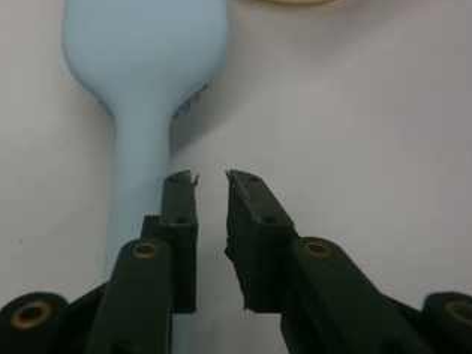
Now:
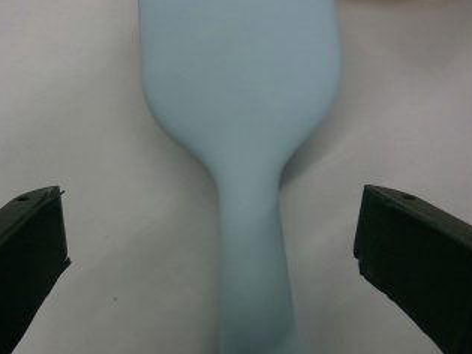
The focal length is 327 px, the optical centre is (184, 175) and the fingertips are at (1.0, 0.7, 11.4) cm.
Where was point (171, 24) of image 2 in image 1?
out of view
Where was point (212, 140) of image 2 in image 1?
[116, 85]
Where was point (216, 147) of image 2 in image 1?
[120, 91]
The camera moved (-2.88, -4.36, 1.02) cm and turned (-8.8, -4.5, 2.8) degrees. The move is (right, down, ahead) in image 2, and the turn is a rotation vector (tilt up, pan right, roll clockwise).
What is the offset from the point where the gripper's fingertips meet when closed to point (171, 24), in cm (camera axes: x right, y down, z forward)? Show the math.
Match in image 1: out of view, so can't triangulate
Depth by eye ≈ 12.3 cm
Right of the camera = (x - centre x) · depth / focal length = (171 - 184) · 12.3 / 327 = -0.5 cm
Down from the camera = (y - centre y) · depth / focal length = (24 - 175) · 12.3 / 327 = -5.7 cm
From the fingertips = (right, down, depth) - fingertips = (-0.5, -5.7, 12.3) - (1.0, 0.7, 11.4) = (-1.5, -6.4, 0.9) cm
Between the fingers? no
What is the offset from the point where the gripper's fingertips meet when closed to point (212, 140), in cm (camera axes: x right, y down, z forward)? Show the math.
Match in image 1: (116, 85)
Lens distortion: small
With the camera's turn undone = (116, 85) rotated by (8.8, 4.5, -2.8) degrees = (134, 33)
Disparity in y = 33 - 140 = -107 px
Pixels from centre = 33 - 175 = -142 px
Depth = (focal length · move down - pixels from centre · move ahead) / disparity = (327 · (-4.36) - (-142) · 1.02) / (-107) = (-1425.72 - (-144.84)) / (-107) = -1280.88 / (-107) = 12.0 cm
Right of the camera = (x - centre x) · depth / focal length = (212 - 184) · 12.0 / 327 = 1.0 cm
Down from the camera = (y - centre y) · depth / focal length = (140 - 175) · 12.0 / 327 = -1.3 cm
From the fingertips = (right, down, depth) - fingertips = (1.0, -1.3, 12.0) - (1.0, 0.7, 11.4) = (0.0, -2.0, 0.6) cm
Between the fingers? maybe
